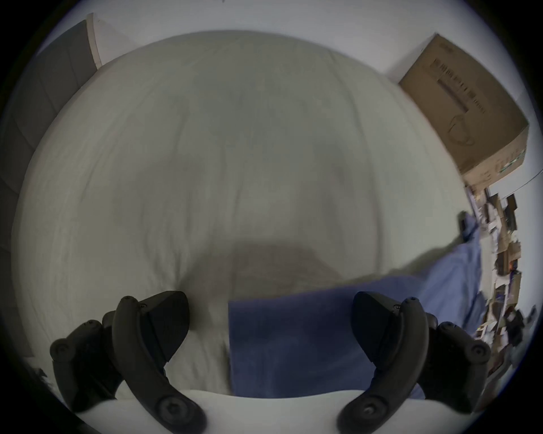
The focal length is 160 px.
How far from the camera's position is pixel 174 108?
4.96 inches

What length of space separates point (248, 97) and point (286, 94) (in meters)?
0.049

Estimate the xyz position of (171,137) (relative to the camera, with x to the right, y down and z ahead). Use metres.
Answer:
(-0.089, -0.072, 0.114)

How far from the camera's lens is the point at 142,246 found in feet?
0.277

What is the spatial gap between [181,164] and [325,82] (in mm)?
262

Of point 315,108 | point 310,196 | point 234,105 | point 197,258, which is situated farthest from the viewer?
point 315,108

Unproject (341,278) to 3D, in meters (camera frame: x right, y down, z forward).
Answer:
(0.050, 0.043, 0.102)

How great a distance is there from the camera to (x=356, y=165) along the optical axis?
0.462 ft

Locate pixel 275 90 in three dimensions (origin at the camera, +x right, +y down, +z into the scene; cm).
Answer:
(0.5, -16.0, 16.1)

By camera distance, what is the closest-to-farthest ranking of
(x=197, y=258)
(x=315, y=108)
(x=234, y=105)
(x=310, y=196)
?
(x=197, y=258), (x=310, y=196), (x=234, y=105), (x=315, y=108)

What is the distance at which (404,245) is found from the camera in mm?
124

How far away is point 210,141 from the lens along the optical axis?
11.9cm

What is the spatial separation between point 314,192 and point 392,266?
0.099m

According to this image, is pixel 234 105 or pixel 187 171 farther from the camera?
pixel 234 105

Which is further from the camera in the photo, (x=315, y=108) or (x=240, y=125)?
(x=315, y=108)

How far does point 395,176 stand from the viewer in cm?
15.2

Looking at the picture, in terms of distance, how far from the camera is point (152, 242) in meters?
0.087

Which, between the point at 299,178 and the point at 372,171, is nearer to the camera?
the point at 299,178

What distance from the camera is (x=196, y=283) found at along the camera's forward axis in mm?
85

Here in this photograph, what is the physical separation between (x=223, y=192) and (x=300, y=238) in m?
0.061

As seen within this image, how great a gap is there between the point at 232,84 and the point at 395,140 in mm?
249

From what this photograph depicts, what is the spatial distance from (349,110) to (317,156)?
0.129 metres

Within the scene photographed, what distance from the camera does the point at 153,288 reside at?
0.078 metres
